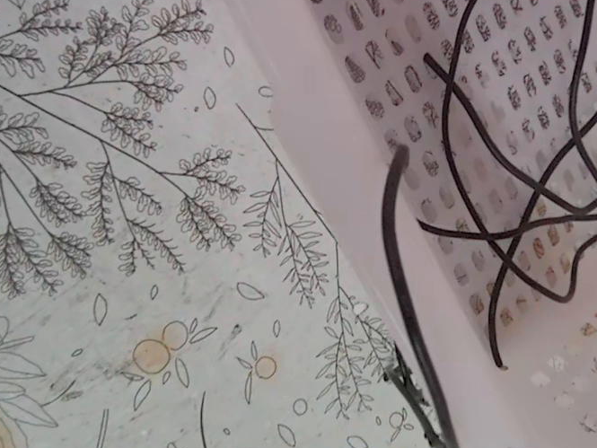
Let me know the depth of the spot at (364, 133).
Approximately 125 millimetres.
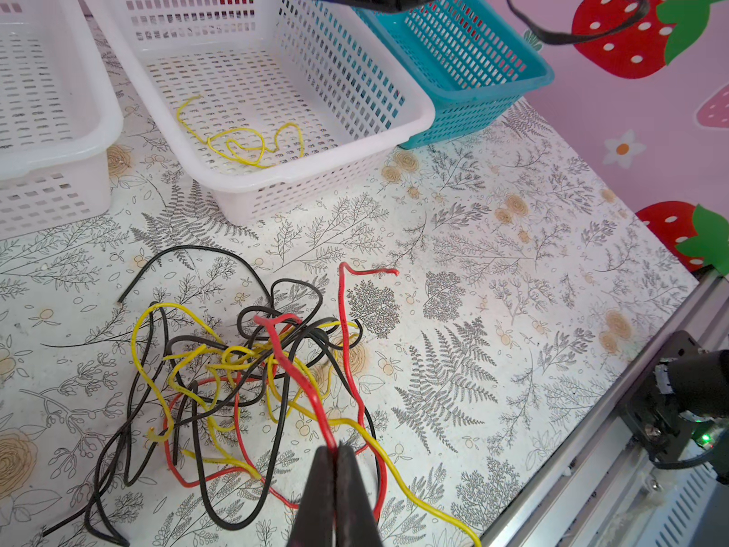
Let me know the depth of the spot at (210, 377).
Approximately 247 millimetres.
